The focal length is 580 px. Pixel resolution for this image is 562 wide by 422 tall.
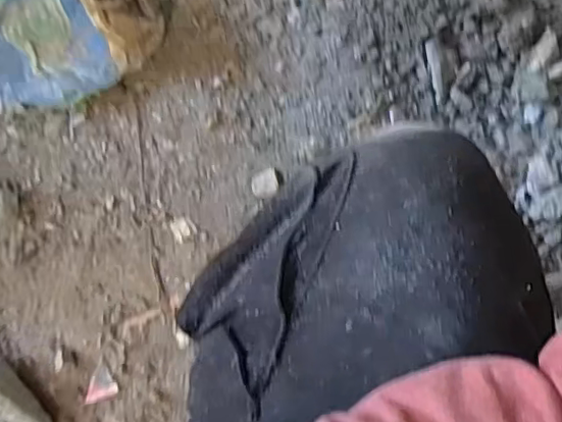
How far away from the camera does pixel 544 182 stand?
0.518 m

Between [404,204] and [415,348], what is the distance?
0.072 meters

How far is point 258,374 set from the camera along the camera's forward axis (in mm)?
316

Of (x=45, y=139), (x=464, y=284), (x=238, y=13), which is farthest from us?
(x=45, y=139)

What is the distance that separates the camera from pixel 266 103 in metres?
0.544

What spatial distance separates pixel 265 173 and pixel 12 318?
0.304 meters

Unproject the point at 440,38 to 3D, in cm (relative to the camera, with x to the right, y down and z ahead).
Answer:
(14.5, -15.7, 50.2)

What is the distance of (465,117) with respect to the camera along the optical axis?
1.717ft

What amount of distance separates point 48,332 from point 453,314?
473mm

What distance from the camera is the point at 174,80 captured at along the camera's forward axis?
22.12 inches

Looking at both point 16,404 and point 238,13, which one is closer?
point 238,13

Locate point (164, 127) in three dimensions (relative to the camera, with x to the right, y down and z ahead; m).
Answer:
(-0.109, -0.082, 0.571)

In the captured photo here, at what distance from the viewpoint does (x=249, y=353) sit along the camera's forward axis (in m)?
0.324

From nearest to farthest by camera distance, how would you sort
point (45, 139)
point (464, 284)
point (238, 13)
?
1. point (464, 284)
2. point (238, 13)
3. point (45, 139)

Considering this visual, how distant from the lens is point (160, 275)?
1.964ft

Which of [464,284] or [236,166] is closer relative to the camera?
[464,284]

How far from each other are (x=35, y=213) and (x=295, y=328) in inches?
15.50

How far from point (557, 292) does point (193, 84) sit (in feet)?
1.292

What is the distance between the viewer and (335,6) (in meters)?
0.519

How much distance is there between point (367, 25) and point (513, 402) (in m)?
0.365

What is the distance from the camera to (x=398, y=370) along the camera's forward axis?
0.967 feet

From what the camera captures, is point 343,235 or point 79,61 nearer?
point 343,235

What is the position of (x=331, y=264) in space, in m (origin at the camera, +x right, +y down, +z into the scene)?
(0.028, 0.027, 0.314)
